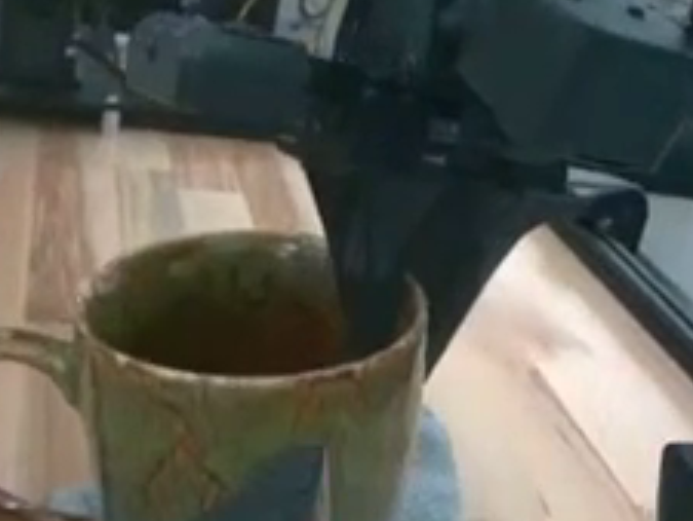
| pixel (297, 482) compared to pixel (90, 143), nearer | Pixel (297, 482) |
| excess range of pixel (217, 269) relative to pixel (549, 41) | 8cm |
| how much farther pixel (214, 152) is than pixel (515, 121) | 49cm |
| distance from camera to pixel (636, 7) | 25cm |
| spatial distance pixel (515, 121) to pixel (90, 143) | 52cm |
